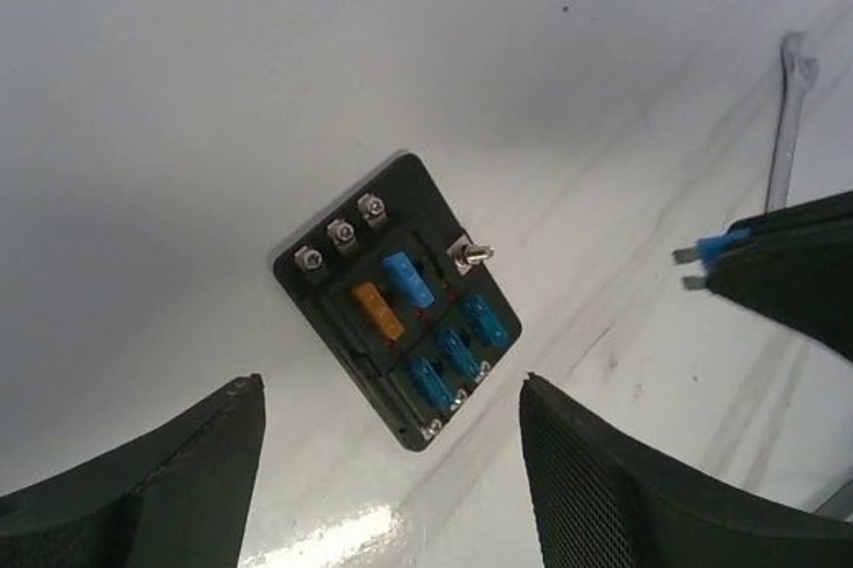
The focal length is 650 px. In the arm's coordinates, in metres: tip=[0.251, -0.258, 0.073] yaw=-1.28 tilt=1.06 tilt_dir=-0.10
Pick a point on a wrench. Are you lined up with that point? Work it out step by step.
Wrench: pixel (799, 68)
Where the gripper would land if lowered vertically: (257, 374)
Gap right in the image ≈ 0.345 m
Gap up in the image ≈ 0.179 m
Image right, in the arm's axes = (cos(yaw), sin(yaw)) = (cos(-1.28), sin(-1.28)) = (0.287, -0.958)
Image up, in the arm's axes = (-sin(yaw), cos(yaw)) = (0.958, 0.287)
Move = gap right · image right + gap up · image up = 0.345 · (0.287, -0.958) + 0.179 · (0.958, 0.287) = (0.270, -0.279) m
Target = tip + move = (0.251, -0.258) + (0.270, -0.279) = (0.521, -0.537) m
Distance to move = √(0.270² + (-0.279)²) = 0.388 m
Lined up (within 0.02 m)? 0.388 ≥ 0.02, so no
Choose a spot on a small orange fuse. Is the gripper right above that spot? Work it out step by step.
Small orange fuse: pixel (367, 296)
Where the gripper would land if lowered vertically: (257, 374)
Gap right in the image ≈ 0.023 m
Gap up in the image ≈ 0.023 m
Image right, in the arm's axes = (cos(yaw), sin(yaw)) = (cos(-1.28), sin(-1.28)) = (0.287, -0.958)
Image up, in the arm's axes = (-sin(yaw), cos(yaw)) = (0.958, 0.287)
Move = gap right · image right + gap up · image up = 0.023 · (0.287, -0.958) + 0.023 · (0.958, 0.287) = (0.029, -0.015) m
Target = tip + move = (0.251, -0.258) + (0.029, -0.015) = (0.280, -0.273) m
Distance to move = √(0.029² + (-0.015)²) = 0.033 m
Lined up (within 0.02 m)? 0.033 ≥ 0.02, so no
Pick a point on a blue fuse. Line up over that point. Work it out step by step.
Blue fuse: pixel (400, 269)
Where the gripper would land if lowered vertically: (257, 374)
Gap right in the image ≈ 0.035 m
Gap up in the image ≈ 0.032 m
Image right, in the arm's axes = (cos(yaw), sin(yaw)) = (cos(-1.28), sin(-1.28)) = (0.287, -0.958)
Image up, in the arm's axes = (-sin(yaw), cos(yaw)) = (0.958, 0.287)
Move = gap right · image right + gap up · image up = 0.035 · (0.287, -0.958) + 0.032 · (0.958, 0.287) = (0.041, -0.024) m
Target = tip + move = (0.251, -0.258) + (0.041, -0.024) = (0.292, -0.282) m
Distance to move = √(0.041² + (-0.024)²) = 0.048 m
Already lined up (within 0.02 m)? 0.048 ≥ 0.02, so no
